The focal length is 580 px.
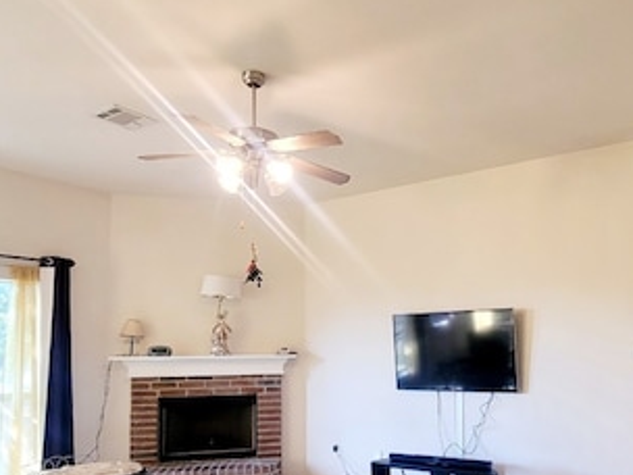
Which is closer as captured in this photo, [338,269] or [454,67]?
[454,67]

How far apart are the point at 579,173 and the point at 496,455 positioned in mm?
2437

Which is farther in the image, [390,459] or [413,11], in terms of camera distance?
[390,459]

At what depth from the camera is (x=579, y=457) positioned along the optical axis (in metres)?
4.05

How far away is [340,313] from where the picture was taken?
19.6 feet

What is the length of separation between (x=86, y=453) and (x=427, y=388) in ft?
10.5

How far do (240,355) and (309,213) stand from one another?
1.64m

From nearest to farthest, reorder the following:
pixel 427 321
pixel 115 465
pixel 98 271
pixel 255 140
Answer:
pixel 255 140, pixel 115 465, pixel 427 321, pixel 98 271

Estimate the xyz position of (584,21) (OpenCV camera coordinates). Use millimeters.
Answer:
(1306, -1036, 2769)

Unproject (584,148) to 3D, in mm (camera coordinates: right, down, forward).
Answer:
(2129, -704, 4402)

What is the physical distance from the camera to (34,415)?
5318 millimetres

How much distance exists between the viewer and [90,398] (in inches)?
226

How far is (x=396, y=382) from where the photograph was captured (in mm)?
5261

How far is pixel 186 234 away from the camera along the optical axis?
6259 millimetres

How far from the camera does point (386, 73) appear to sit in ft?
11.3

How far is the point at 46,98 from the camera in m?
4.08

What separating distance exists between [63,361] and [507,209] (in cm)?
408

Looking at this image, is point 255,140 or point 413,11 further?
point 255,140

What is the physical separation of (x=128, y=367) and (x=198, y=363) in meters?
0.65

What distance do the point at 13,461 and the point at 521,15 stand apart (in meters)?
5.09

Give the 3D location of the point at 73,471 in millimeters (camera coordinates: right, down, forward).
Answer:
(-1517, 1528, 3907)

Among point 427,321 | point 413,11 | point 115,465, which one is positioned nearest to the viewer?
point 413,11

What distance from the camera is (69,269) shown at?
5.74 m
